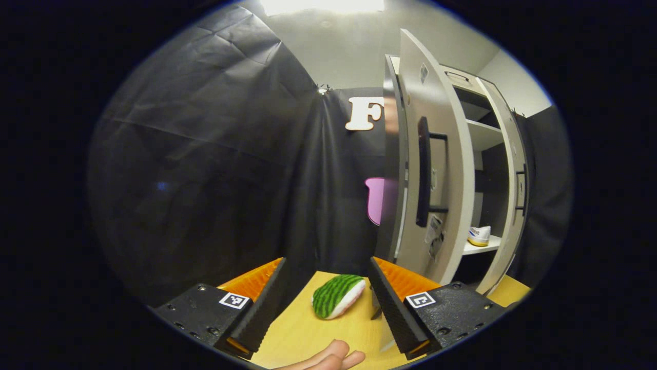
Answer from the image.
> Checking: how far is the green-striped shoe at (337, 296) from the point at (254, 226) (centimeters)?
Approximately 38.2 centimeters.
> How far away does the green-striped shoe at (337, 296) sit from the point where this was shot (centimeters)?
Depth: 42.6 centimeters.
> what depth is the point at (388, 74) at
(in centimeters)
It's roughly 43.2 centimeters from the lens.
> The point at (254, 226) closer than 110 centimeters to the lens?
yes
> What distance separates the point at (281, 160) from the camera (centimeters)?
Roughly 63.0 centimeters from the viewpoint.
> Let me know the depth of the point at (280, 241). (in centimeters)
Close to 66.8 centimeters.
